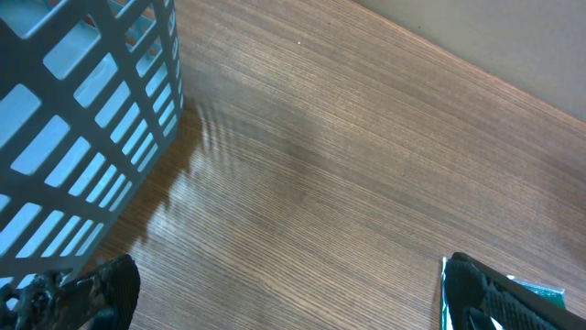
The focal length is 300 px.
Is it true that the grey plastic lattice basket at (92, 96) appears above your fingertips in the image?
Yes.
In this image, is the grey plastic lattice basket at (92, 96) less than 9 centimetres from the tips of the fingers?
No.
